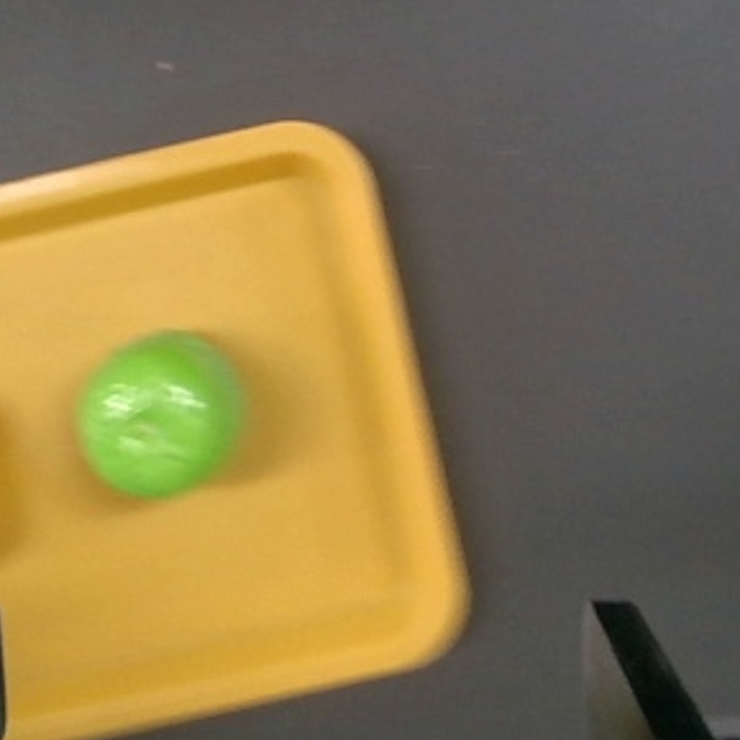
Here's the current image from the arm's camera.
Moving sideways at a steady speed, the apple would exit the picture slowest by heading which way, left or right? right
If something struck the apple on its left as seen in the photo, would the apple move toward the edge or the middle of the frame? the middle
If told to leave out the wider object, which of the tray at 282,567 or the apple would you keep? the apple
